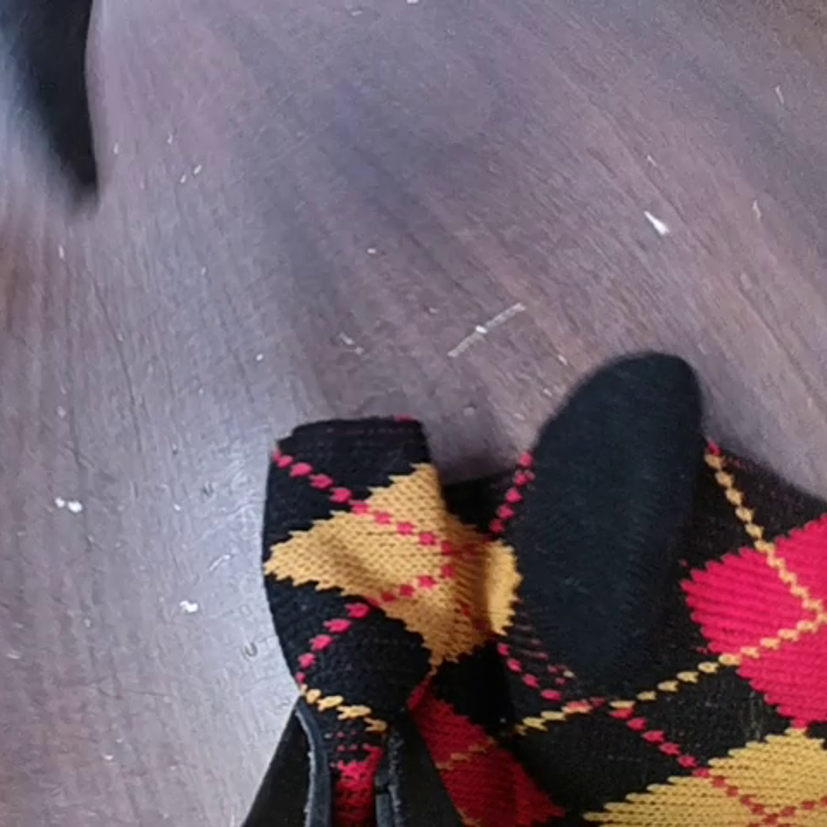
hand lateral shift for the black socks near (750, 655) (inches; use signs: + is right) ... 2.4
